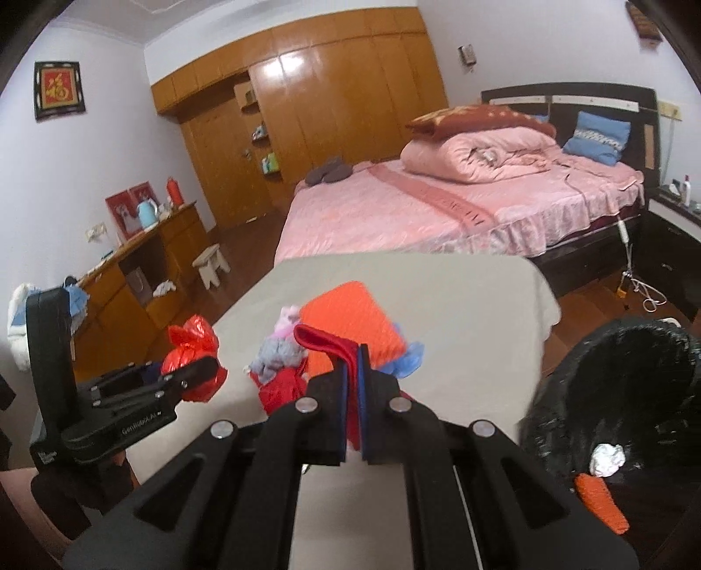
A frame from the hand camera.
Question: Please report how much more distance separates the camera from the surface at <246, 77> than from the surface at <449, 192>. Measure in feet.
Answer: About 4.7 feet.

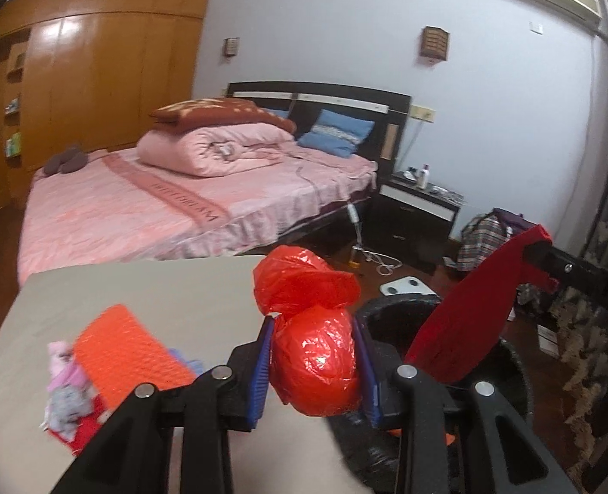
Question: Please report how much more distance separates the camera from the surface at <277, 95> than from the surface at <141, 350>. Measure in feet.
Answer: About 6.0 feet.

